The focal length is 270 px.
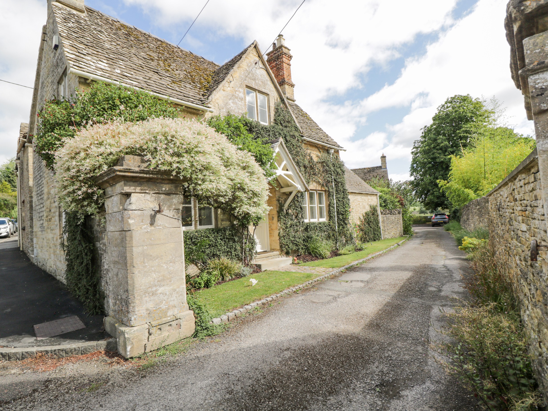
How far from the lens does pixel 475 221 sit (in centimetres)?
1402

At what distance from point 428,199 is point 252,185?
99.7 feet

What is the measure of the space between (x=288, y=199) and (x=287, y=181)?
0.79 metres

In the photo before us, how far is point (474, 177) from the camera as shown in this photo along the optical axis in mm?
16000

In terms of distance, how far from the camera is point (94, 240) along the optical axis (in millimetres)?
5965

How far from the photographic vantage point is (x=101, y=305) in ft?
19.0

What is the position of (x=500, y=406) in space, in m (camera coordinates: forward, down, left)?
(2.59, 1.94, -2.18)

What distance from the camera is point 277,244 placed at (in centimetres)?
1155

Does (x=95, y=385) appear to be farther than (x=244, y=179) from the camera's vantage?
No

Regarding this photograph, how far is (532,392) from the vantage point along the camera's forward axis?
8.11ft

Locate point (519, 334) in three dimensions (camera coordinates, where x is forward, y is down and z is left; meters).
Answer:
(3.42, 1.64, -3.12)

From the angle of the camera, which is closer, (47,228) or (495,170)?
(47,228)

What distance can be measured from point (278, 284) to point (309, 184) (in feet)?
22.3

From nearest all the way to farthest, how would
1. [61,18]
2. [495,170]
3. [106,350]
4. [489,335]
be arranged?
[489,335] → [106,350] → [61,18] → [495,170]

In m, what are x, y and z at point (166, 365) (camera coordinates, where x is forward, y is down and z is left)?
(3.92, 2.34, 1.57)

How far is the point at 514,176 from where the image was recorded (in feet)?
13.3

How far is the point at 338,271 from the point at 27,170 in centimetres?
1601

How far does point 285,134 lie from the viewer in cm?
1234

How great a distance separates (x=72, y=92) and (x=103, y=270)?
17.0 ft

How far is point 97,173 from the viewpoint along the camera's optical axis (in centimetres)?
470

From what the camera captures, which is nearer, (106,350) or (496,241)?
(106,350)

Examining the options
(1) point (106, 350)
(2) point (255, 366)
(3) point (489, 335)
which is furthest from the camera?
(1) point (106, 350)

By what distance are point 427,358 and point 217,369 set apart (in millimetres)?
2938
